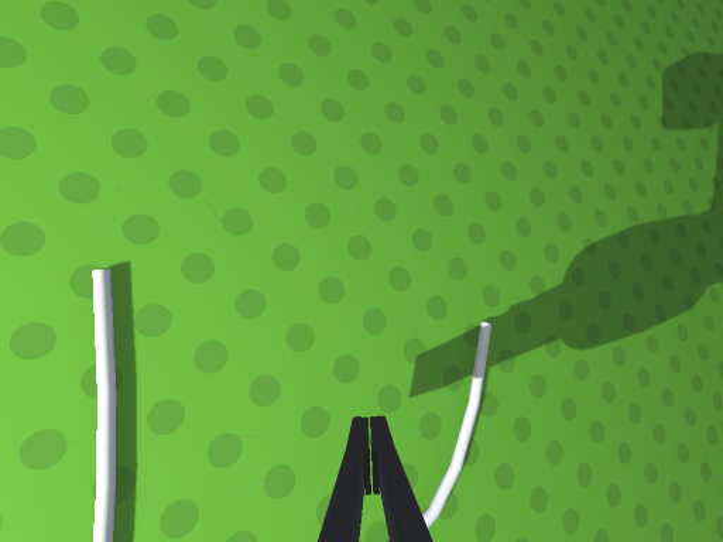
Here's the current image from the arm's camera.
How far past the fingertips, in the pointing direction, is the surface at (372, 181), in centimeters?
The surface at (372, 181) is 8 centimeters ahead.
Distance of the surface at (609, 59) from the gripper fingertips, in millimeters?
Distance is 402 millimeters.
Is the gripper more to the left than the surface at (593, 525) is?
Yes
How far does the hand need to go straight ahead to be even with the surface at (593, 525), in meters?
Roughly 0.06 meters ahead of the tips.
